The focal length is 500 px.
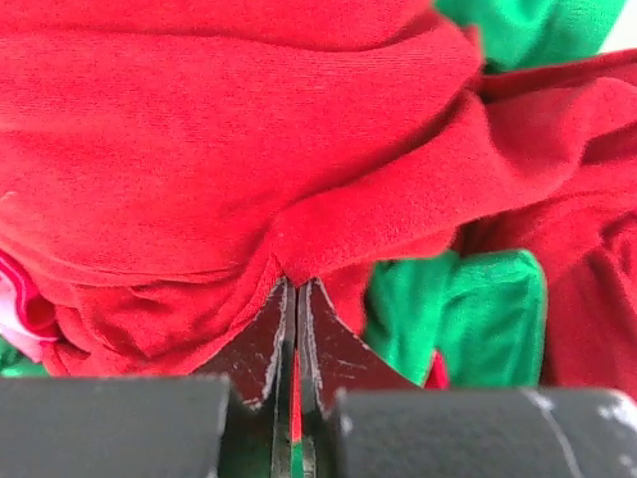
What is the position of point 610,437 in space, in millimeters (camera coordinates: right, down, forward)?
(18, 12, 32)

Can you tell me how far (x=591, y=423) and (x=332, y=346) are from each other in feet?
0.202

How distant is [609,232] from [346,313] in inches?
4.53

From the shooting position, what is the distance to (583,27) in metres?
0.197

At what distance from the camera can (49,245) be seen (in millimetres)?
155

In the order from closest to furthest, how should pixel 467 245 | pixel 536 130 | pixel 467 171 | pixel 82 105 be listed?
pixel 82 105
pixel 467 171
pixel 536 130
pixel 467 245

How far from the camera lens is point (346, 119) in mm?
147

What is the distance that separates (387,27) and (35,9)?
101mm

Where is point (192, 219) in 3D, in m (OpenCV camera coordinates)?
(-0.039, -0.006, 0.154)

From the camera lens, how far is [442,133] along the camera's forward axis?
159mm

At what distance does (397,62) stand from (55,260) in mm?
123

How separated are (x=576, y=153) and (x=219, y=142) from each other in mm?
121

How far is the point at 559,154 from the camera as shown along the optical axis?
173mm

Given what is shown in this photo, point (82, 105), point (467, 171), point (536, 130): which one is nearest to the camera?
point (82, 105)

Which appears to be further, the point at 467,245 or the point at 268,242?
the point at 467,245

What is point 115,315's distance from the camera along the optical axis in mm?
168

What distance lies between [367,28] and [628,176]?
0.116m

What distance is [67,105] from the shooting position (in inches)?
5.34

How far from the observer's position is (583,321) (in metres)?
0.187

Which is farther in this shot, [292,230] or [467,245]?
[467,245]

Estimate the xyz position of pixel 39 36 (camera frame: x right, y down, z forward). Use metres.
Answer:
(-0.078, -0.057, 0.135)

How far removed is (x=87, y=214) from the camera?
0.488 ft
